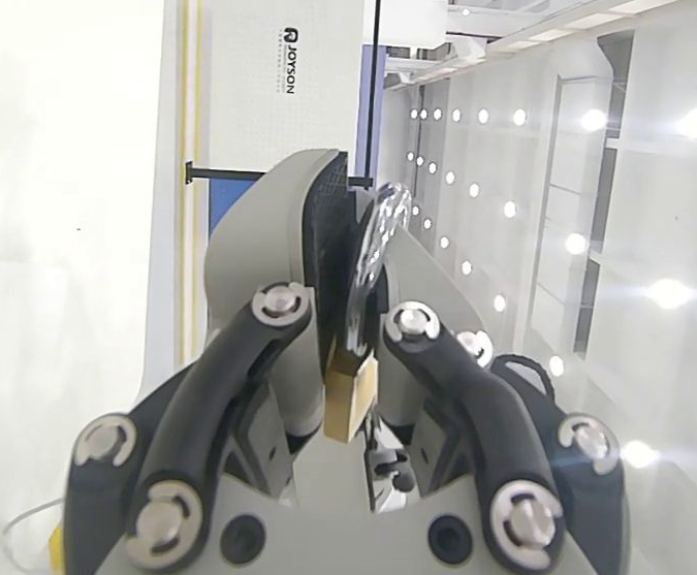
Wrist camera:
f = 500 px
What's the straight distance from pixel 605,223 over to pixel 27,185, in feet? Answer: ~24.4 feet
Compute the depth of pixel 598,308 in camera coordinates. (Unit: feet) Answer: That's 22.8 feet.
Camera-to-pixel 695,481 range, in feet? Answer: It's about 19.4 feet away.
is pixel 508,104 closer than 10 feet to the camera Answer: Nope.
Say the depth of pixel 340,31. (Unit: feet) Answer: I'd say 8.8 feet.
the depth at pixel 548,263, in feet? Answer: 24.9 feet from the camera.
